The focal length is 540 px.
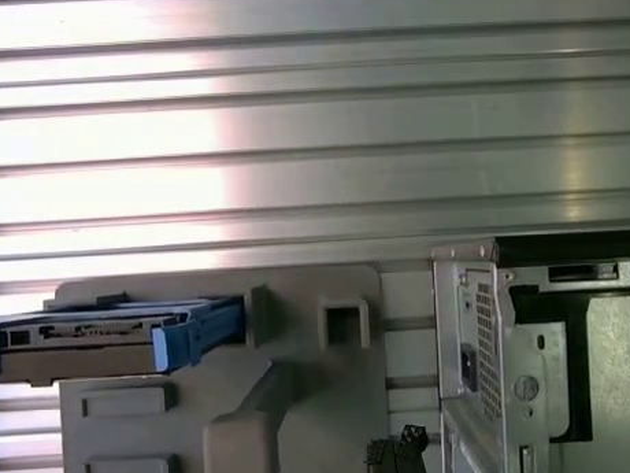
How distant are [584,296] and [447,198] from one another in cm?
17.8

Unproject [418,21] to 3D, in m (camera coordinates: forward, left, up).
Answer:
(0.371, -0.072, 0.148)

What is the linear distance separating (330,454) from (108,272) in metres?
0.194

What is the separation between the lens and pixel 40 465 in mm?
378

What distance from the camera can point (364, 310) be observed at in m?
0.322

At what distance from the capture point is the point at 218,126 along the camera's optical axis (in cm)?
37.9

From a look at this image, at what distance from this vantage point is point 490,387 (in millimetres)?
271

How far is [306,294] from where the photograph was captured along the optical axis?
14.36 inches

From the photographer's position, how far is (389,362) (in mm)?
364

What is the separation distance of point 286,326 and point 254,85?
0.166m

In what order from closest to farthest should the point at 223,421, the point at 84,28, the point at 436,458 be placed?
1. the point at 223,421
2. the point at 436,458
3. the point at 84,28

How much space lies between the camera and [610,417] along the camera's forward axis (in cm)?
20.0

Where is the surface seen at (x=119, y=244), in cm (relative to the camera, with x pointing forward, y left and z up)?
(38.1, 13.2, -0.6)

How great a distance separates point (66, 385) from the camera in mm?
371

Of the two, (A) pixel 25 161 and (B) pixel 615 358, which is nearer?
(B) pixel 615 358

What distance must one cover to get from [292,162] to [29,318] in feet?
0.631

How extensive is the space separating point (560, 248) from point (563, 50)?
231 millimetres

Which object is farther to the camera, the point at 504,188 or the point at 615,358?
the point at 504,188

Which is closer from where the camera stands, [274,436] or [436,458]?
[274,436]

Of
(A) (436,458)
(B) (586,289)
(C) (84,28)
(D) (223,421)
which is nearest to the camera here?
(B) (586,289)

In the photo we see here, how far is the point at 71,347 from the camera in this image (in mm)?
221

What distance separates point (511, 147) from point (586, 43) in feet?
0.297

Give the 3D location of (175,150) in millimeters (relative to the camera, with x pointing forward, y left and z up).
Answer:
(380, 94, 59)
